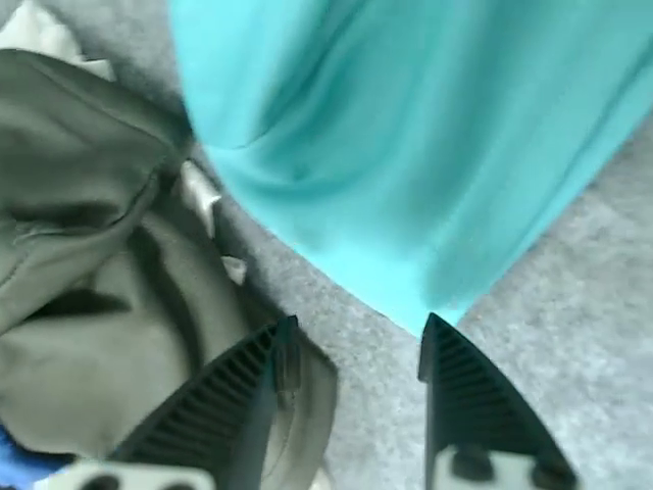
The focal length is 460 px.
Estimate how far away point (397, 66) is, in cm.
11.7
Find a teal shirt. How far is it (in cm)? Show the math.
Location: (406, 140)
Opposite edges: (215, 166), (600, 166)
Span in pixels = 600 − 215 = 385 px
Real span ≈ 10.8 cm
Distance = focal length × real span / span in pixels = 460 × 10.8 / 385 = 12.9 cm
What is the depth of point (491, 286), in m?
0.129
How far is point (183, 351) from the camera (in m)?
0.150
